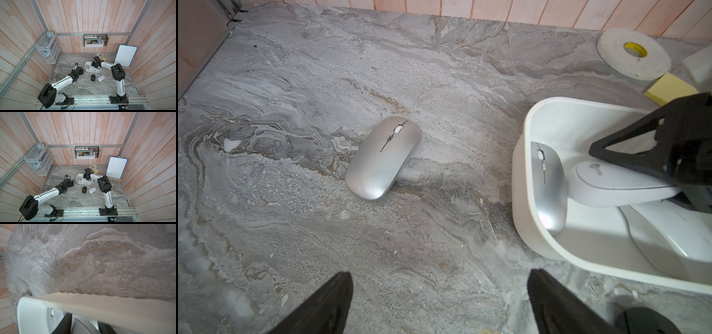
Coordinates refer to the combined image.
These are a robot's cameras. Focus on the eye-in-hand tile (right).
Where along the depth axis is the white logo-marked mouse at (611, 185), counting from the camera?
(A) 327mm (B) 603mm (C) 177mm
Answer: C
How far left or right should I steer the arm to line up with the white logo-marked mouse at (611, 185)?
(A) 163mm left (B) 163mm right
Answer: B
